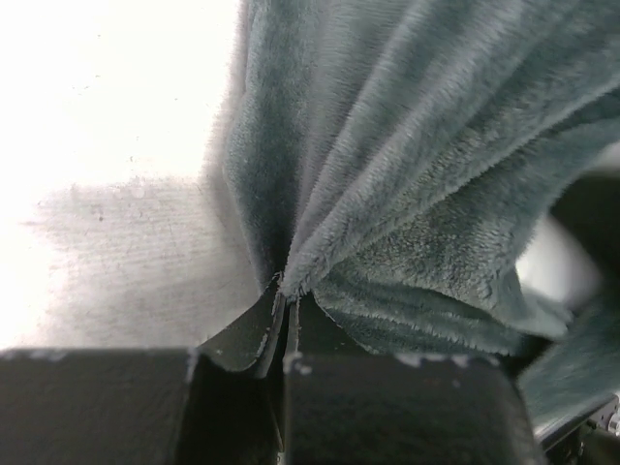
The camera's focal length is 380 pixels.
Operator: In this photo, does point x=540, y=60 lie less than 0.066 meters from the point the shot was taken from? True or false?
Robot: false
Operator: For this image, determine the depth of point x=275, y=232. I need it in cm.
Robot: 16.4 centimeters
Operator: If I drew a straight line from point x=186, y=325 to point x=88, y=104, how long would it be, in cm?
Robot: 9.8 centimeters
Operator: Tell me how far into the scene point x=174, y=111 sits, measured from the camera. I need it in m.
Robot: 0.156 meters
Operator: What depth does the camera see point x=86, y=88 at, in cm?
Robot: 13.9 centimeters
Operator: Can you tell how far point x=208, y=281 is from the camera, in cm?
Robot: 17.3 centimeters
